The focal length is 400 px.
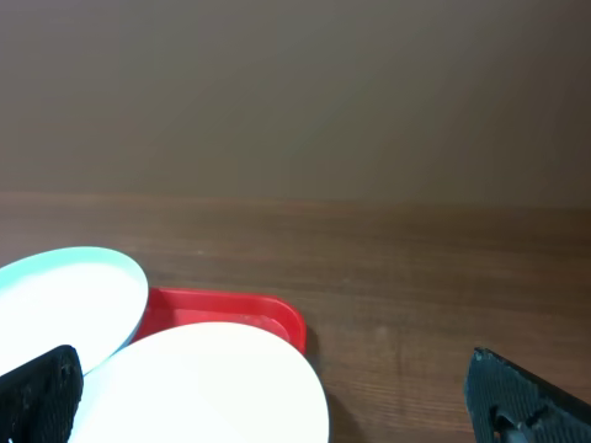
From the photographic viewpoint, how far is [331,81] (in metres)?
0.537

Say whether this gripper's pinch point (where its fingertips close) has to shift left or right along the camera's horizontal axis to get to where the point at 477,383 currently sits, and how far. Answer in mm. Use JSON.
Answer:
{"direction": "right", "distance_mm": 47}

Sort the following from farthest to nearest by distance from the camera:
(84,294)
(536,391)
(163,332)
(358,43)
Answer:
(358,43) > (84,294) > (163,332) > (536,391)

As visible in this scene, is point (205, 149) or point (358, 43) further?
point (205, 149)

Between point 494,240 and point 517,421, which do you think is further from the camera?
point 494,240

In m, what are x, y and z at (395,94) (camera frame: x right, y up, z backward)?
(0.133, 0.170, -0.538)

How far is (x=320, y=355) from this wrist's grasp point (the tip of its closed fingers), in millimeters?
258

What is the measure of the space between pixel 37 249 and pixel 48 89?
25.1 centimetres

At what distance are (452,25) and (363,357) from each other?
41.1 cm

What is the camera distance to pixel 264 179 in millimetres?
611

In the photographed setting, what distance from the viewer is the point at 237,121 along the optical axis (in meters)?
0.572

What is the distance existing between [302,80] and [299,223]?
0.193 metres

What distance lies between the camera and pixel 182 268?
45.0 cm

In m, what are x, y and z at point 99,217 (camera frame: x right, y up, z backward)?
(-0.286, 0.006, -0.565)

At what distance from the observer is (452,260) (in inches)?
18.64

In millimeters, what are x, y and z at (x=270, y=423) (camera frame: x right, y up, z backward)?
(-17, -136, -266)

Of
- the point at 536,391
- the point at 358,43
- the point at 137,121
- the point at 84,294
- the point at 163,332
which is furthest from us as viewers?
the point at 137,121

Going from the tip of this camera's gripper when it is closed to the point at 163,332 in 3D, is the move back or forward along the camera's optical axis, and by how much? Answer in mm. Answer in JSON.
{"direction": "forward", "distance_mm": 219}

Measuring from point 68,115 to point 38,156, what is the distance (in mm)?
99

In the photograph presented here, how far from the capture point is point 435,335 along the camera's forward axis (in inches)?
14.24

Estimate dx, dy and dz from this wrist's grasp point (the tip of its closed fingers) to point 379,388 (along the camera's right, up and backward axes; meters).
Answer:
(0.070, -0.093, -0.214)

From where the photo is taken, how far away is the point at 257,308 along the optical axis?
37.6cm

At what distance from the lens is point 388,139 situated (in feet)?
1.862

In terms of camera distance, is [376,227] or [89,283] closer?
[89,283]

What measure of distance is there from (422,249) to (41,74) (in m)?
0.589

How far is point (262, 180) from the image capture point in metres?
0.612

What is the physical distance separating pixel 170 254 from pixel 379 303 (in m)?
0.252
